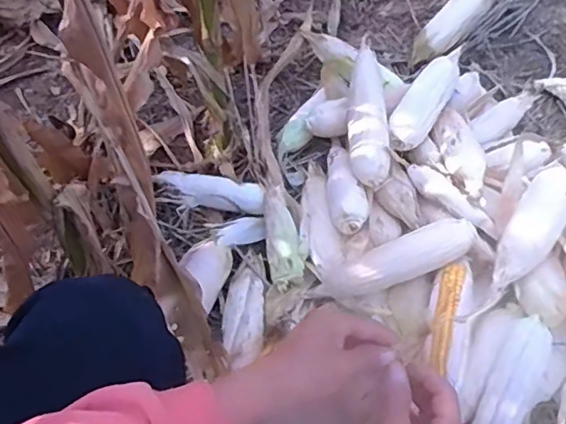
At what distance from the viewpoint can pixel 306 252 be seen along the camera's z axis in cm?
87.3

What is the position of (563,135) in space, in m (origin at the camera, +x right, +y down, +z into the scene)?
(0.503, -0.138, 1.036)

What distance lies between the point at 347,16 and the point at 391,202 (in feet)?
1.706

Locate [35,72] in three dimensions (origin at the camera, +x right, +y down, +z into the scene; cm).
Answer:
(-49.3, -27.7, 109.3)

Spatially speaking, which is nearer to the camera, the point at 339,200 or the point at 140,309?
the point at 140,309

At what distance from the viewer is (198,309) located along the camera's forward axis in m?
0.651

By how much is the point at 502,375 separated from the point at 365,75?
19.84 inches

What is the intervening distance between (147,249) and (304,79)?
1.982 feet

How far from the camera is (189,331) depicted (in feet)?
2.212

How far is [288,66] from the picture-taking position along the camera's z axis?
1.117 metres

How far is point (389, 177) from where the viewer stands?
88.7 centimetres

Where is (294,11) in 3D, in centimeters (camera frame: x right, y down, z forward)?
(2.4, -43.8, 122.4)

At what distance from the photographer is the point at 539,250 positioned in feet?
2.519

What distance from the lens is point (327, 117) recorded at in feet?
3.154

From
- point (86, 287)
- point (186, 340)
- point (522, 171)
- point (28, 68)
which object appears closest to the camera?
point (86, 287)

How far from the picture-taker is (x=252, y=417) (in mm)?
415

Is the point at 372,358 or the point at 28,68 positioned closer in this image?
the point at 372,358

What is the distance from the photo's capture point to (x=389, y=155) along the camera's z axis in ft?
2.891

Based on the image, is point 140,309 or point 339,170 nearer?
point 140,309

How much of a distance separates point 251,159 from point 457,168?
1.121ft

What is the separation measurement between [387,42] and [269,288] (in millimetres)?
595

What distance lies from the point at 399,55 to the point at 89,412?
95.2 centimetres

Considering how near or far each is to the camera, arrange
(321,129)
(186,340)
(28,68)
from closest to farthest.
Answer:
(186,340)
(321,129)
(28,68)
